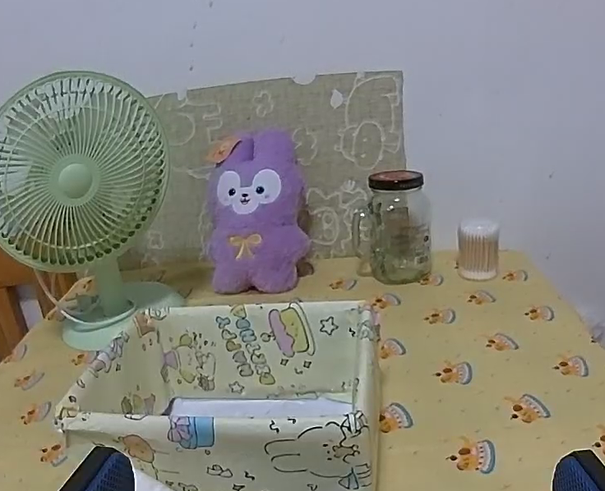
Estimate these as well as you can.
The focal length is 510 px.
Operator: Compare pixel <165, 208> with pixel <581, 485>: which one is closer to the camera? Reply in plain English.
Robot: Pixel <581, 485>, by the look of it.
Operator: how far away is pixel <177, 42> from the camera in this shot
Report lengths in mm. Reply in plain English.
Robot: Roughly 691mm from the viewpoint.
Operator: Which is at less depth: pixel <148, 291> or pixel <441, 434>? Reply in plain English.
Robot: Should be pixel <441, 434>.
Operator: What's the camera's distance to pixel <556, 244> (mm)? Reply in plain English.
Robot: Approximately 744mm.
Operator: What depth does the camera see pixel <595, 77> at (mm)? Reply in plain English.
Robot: 660mm or so.
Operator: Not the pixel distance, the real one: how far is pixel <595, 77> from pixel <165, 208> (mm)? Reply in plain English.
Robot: My estimate is 699mm.
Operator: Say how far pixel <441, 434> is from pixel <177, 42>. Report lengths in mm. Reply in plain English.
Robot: approx 628mm
